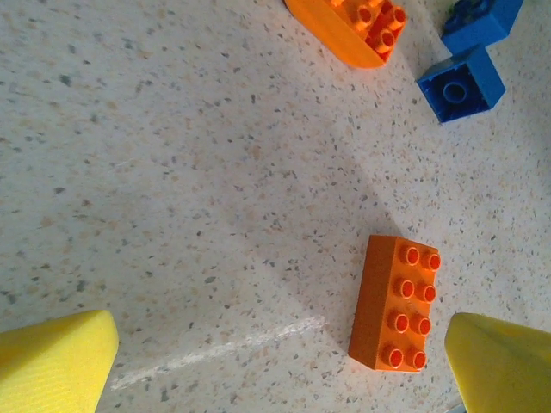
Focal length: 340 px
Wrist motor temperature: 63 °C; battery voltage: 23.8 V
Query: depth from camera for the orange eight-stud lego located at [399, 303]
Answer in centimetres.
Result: ~16.2 centimeters
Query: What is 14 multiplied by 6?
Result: 84
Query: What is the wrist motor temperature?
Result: The wrist motor temperature is 63 °C.
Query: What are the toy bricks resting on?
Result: The toy bricks are resting on a pale speckled surface.
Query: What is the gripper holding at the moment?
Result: Nothing
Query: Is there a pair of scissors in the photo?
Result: No, there are no scissors in the photo.
